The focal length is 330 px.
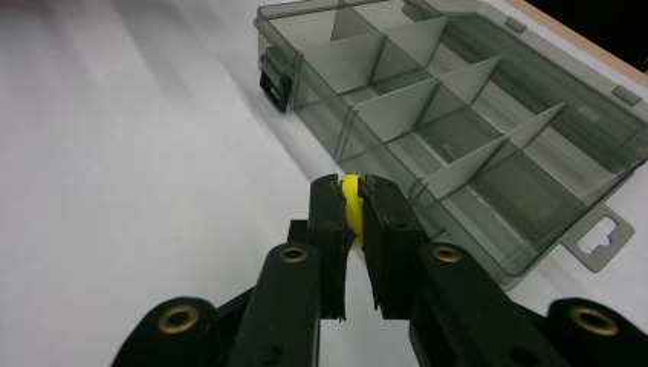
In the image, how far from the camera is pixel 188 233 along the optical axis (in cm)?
15.2

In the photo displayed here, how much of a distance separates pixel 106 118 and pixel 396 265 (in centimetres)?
18.1

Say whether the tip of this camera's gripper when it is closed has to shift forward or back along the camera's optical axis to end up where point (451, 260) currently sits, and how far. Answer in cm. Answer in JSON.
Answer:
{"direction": "back", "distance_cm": 4.3}

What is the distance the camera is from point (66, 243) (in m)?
0.140

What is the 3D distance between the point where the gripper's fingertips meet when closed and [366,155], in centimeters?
5.4

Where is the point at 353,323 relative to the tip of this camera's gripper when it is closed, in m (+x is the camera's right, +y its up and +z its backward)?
(0.004, -0.051, -0.029)

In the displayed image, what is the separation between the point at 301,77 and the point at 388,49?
6.4 centimetres

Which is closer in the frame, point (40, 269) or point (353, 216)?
point (353, 216)

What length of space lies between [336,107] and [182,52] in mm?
132

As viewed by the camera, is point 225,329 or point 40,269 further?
point 40,269

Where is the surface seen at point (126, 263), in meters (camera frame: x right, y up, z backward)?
(-0.083, -0.034, -0.139)

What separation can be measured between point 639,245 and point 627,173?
62 millimetres

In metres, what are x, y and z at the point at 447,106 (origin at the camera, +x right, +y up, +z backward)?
(0.071, 0.044, -0.188)

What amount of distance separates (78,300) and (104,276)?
0.012 meters

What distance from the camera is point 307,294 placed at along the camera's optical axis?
59mm

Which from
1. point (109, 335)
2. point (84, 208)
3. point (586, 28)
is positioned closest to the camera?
point (109, 335)

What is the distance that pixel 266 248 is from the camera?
0.507 feet

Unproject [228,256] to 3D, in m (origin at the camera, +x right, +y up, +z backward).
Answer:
(-0.042, -0.033, -0.149)

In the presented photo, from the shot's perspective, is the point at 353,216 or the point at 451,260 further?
the point at 353,216

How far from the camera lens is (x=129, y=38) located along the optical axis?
8.86 inches

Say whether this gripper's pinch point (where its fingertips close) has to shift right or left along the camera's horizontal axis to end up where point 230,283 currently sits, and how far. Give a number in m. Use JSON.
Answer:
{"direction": "left", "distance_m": 0.049}

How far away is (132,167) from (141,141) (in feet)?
0.058

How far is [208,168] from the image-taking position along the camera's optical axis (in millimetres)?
174

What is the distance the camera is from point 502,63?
215mm

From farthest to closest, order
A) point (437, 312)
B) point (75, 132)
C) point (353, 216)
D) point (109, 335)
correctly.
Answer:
point (75, 132)
point (109, 335)
point (353, 216)
point (437, 312)

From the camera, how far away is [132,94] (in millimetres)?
196

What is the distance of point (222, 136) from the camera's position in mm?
189
